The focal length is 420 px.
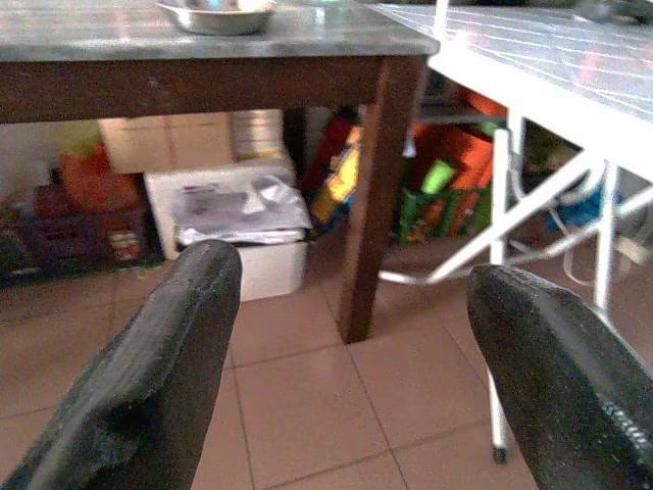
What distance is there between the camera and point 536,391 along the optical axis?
7.3cm

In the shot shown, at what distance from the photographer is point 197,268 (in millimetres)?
84

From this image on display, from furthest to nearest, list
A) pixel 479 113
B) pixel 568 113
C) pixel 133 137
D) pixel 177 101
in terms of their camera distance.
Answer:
pixel 479 113 > pixel 133 137 > pixel 177 101 > pixel 568 113

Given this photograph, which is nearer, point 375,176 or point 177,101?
point 177,101

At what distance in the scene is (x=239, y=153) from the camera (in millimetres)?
1125

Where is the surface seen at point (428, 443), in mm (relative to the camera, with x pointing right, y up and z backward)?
(213, -425, -872)

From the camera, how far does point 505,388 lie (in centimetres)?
8.5

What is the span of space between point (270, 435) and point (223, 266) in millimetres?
876

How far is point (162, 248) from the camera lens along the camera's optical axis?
1217 millimetres

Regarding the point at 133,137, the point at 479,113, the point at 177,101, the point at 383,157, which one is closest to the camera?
the point at 177,101

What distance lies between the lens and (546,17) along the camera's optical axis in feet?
2.745

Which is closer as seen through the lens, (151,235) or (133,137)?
(133,137)

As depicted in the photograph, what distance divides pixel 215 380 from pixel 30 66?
0.547 meters

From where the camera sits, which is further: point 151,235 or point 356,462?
point 151,235

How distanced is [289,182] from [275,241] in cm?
21.4

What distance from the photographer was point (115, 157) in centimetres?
98.2

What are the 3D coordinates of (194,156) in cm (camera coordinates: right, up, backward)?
(-34.0, 22.1, -105.1)

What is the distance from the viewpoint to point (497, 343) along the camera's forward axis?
8.8cm

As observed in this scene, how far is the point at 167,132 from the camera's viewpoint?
988 mm

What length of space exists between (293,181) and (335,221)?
0.168 meters

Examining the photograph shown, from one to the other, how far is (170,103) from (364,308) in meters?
0.615

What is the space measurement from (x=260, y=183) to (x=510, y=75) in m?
0.700

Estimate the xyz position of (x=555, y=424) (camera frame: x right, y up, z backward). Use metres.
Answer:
(0.038, -0.030, -0.068)
